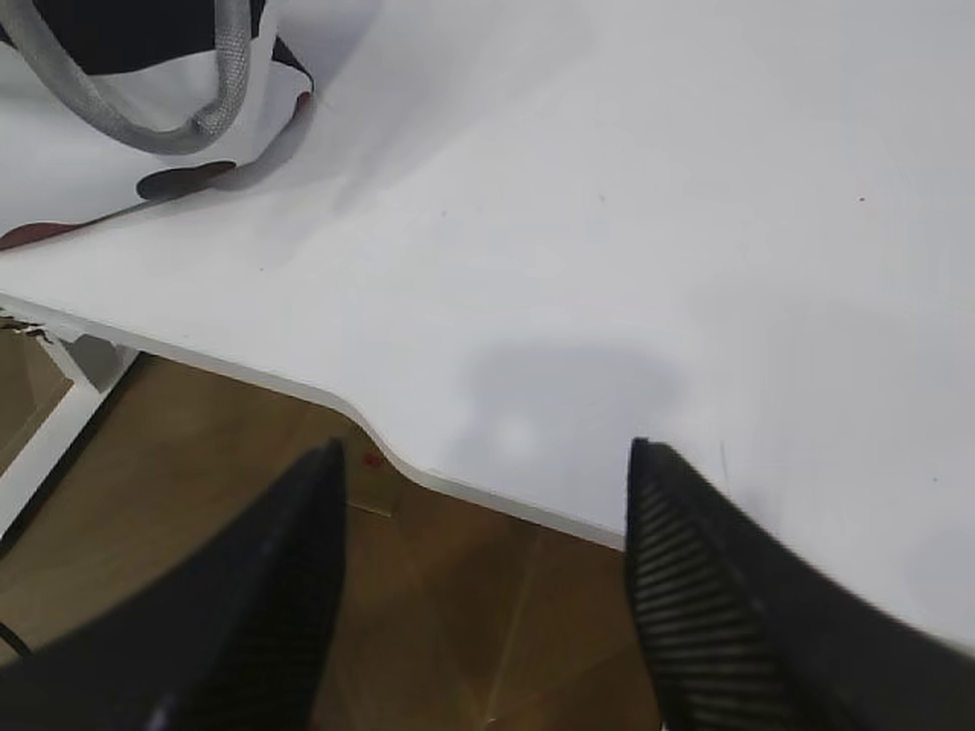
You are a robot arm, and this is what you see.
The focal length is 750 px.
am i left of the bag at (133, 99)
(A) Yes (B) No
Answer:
(B) No
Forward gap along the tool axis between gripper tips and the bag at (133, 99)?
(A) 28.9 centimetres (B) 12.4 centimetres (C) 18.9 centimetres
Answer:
(A) 28.9 centimetres
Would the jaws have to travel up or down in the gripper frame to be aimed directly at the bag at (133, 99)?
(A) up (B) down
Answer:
(A) up
